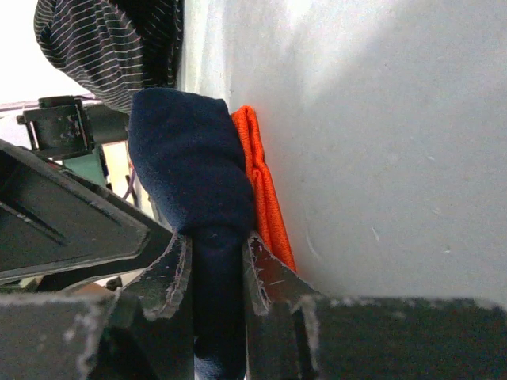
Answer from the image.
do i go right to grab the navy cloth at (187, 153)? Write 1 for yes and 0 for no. 0
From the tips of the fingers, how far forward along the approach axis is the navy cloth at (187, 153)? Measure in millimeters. 7
